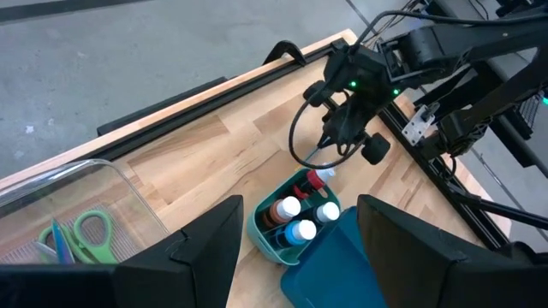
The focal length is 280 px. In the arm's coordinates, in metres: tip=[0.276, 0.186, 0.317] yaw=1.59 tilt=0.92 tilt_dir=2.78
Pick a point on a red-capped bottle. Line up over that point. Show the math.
Red-capped bottle: at (319, 178)
Spot straight below the gripper: (178, 272)
Gap right in the image ≈ 0.192 m
Gap up in the image ≈ 0.145 m
Image right, in the arm's axes = (cos(yaw), sin(yaw)) = (cos(1.59), sin(1.59)) = (-0.019, 1.000)
Image up, in the arm's axes = (-sin(yaw), cos(yaw)) = (-1.000, -0.019)
Move = gap right × image right + gap up × image up = 0.192 × (-0.019, 1.000) + 0.145 × (-1.000, -0.019) = (-0.149, 0.189) m
Goal = tip + move = (0.276, 0.186) + (-0.149, 0.189) = (0.127, 0.375) m
Distance to move = √((-0.149)² + 0.189²) = 0.241 m
Lined up already (within 0.02 m)? 0.241 ≥ 0.02, so no
